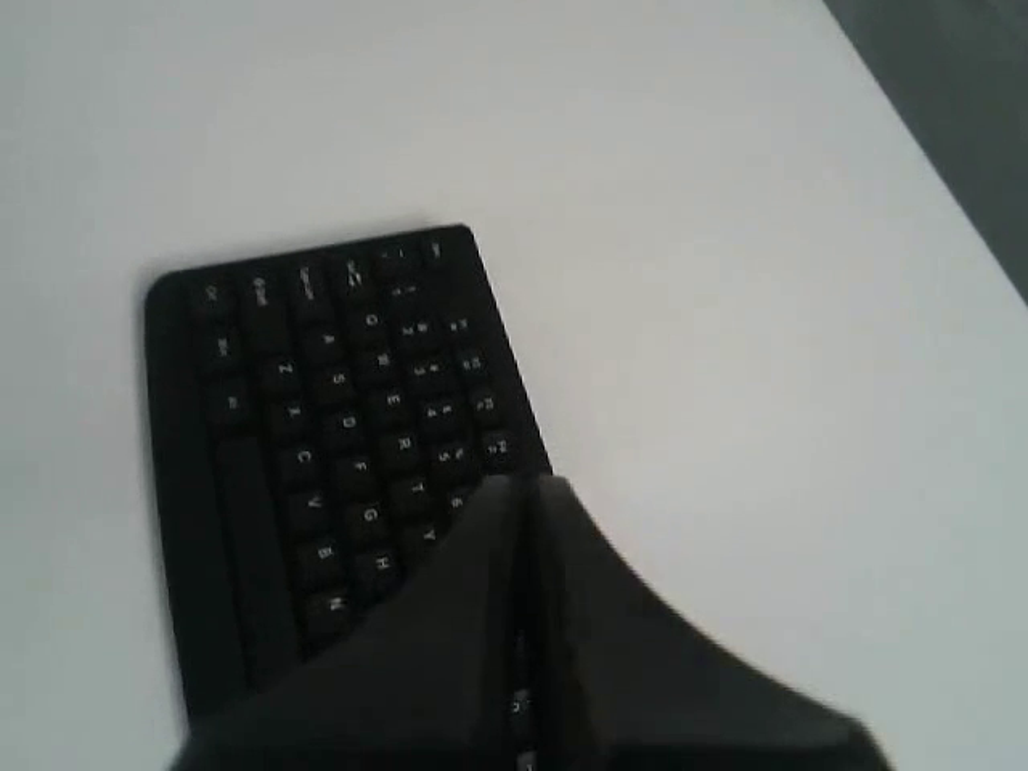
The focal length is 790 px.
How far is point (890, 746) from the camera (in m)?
0.31
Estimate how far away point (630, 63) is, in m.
0.45
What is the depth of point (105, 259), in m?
0.34
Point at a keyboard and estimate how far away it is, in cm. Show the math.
Pixel: (338, 392)
Endpoints: (157, 501), (539, 436)
Size in the image = sqrt((539 - 157)^2 + (501 - 436)^2) = 387 px
True size: about 14.5 cm
Distance from the camera = focal length * true size / size in the image = 790 * 14.5 / 387 = 29.6 cm
